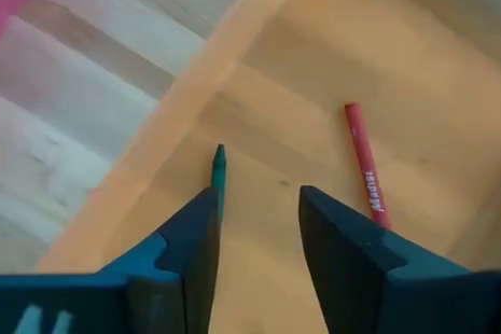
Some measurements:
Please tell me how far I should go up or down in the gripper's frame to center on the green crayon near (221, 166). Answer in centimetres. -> Move 2.7 centimetres down.
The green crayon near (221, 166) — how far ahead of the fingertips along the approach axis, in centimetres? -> Something like 8.5 centimetres.
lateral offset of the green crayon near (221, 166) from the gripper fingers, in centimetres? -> Should be 1.6 centimetres to the left.
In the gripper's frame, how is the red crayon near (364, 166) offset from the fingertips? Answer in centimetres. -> Shift 6.5 centimetres to the right, 2.7 centimetres down and 8.6 centimetres forward.
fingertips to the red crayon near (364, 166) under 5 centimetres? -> No
